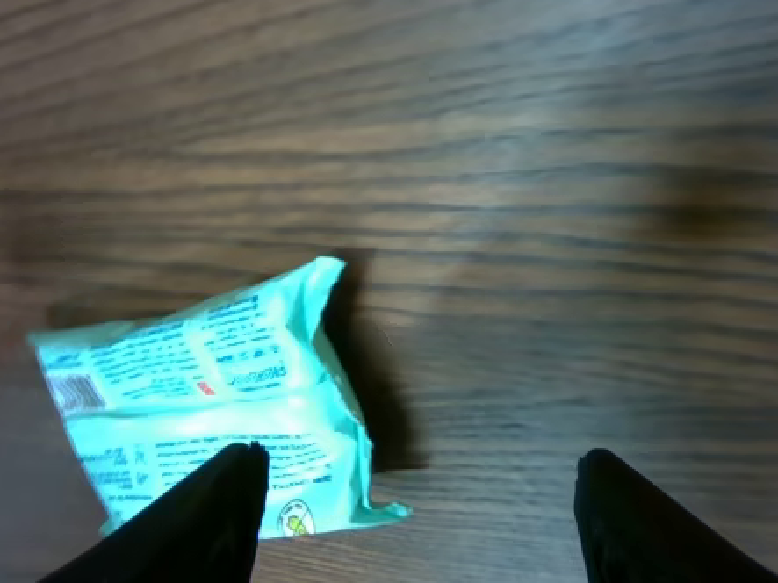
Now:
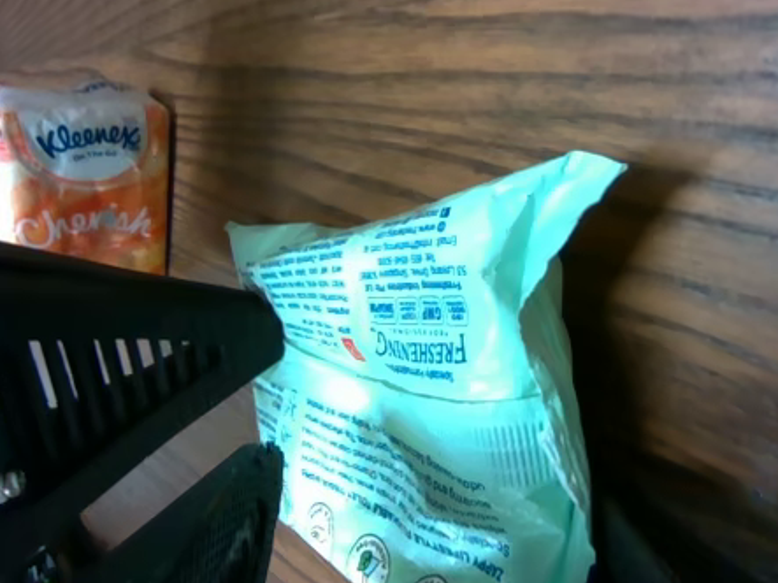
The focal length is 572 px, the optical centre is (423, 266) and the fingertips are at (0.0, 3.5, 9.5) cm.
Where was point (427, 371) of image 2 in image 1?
[264, 385]
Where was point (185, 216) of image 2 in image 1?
out of view
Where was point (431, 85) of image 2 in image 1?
[201, 195]
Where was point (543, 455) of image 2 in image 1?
[337, 407]
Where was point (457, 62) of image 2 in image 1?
[218, 179]
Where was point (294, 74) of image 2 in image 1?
[77, 194]
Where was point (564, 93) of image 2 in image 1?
[290, 194]
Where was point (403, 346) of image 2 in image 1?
[246, 376]
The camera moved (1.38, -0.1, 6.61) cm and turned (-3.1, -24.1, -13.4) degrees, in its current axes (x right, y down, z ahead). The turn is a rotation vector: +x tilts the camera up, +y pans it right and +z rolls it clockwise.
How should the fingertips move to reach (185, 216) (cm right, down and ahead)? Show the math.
Match in image 1: out of view, so can't triangulate
Estimated depth ≈ 20.9 cm
Right of the camera = (x - centre x) * depth / focal length = (185 - 423) * 20.9 / 572 = -8.7 cm
Down from the camera = (y - centre y) * depth / focal length = (216 - 266) * 20.9 / 572 = -1.8 cm
From the fingertips = (right, down, depth) - fingertips = (-8.7, -1.8, 20.9) - (0.0, 3.5, 9.5) = (-8.7, -5.3, 11.4) cm
If I closed now, would that point be between the fingertips? no
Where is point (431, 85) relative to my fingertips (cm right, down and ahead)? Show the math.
Match in image 1: (201, 195)
Lens distortion: small
With the camera's turn undone = (201, 195) rotated by (3.1, 24.1, 13.4) degrees = (474, 149)
Shift in y = 149 - 85 = 64 px
Pixels from centre = 149 - 266 = -117 px
Depth = (focal length * move down - pixels from centre * move ahead) / shift = (572 * (-0.1) - (-117) * 6.61) / 64 = (-57.2 - (-773.37)) / 64 = 716.17 / 64 = 11.2 cm
Right of the camera = (x - centre x) * depth / focal length = (431 - 423) * 11.2 / 572 = 0.2 cm
Down from the camera = (y - centre y) * depth / focal length = (85 - 266) * 11.2 / 572 = -3.5 cm
From the fingertips = (right, down, depth) - fingertips = (0.2, -3.5, 11.2) - (0.0, 3.5, 9.5) = (0.2, -7.0, 1.7) cm
If I closed now, would that point be between the fingertips? no
